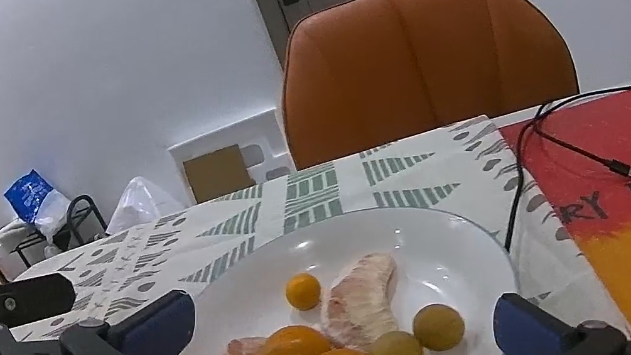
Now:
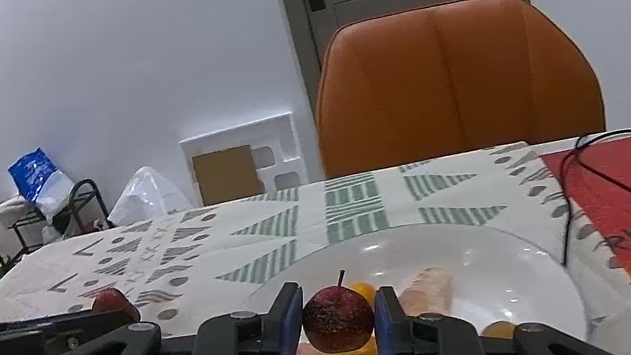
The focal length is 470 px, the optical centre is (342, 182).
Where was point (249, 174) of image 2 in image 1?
[241, 174]
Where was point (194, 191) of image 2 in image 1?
[188, 196]
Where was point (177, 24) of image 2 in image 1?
[154, 33]
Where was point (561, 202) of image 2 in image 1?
[514, 174]
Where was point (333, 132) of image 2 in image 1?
[299, 125]
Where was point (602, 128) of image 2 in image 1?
[571, 94]
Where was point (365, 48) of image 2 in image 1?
[325, 37]
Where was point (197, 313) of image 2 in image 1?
hidden
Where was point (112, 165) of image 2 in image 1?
[105, 178]
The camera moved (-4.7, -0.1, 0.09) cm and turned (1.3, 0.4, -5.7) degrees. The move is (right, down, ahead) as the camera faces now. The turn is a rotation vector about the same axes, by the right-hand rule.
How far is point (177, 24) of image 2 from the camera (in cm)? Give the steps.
Same point in image 1: (154, 33)
Lens distortion: too large to triangulate
Estimated depth: about 161.0 cm
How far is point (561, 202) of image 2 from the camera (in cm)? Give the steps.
Same point in image 1: (514, 174)
Lens distortion: too large to triangulate
Estimated depth: about 36.3 cm
